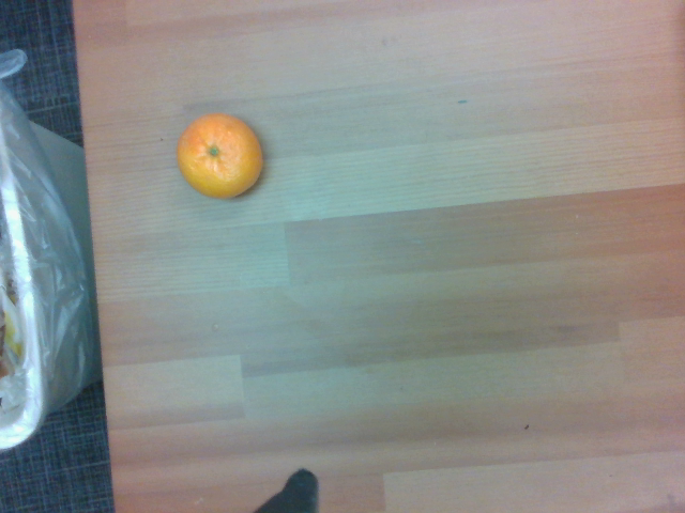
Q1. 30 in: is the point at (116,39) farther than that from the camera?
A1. nope

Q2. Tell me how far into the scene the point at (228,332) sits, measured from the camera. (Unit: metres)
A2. approx. 0.450 m

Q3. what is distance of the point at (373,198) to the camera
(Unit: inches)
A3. approx. 17.7 in

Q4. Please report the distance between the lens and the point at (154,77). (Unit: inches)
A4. approx. 18.1 in

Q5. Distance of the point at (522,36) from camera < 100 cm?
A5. yep

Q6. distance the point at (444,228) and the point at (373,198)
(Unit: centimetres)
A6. approx. 5.4 cm

